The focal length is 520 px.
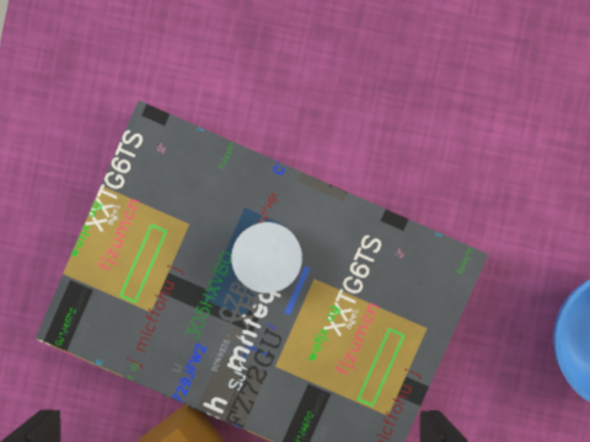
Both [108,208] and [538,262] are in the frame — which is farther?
[538,262]

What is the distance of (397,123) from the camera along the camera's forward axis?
33.6cm

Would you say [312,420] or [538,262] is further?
[538,262]

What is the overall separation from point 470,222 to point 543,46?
0.123 m

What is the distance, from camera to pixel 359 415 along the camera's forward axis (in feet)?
1.049

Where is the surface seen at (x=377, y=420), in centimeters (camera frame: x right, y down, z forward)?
(5.1, 12.3, 32.0)

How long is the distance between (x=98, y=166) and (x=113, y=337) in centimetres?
10.9

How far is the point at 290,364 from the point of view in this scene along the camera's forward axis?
0.318 m

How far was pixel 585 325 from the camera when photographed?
0.338m

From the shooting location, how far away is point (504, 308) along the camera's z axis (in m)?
0.340

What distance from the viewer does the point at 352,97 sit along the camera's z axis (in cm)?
33.5

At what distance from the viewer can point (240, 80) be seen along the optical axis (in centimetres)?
33.2

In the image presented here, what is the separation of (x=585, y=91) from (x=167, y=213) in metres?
0.277

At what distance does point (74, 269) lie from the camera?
313 mm

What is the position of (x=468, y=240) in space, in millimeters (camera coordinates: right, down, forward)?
(112, 12, 338)

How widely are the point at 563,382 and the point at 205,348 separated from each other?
0.232m
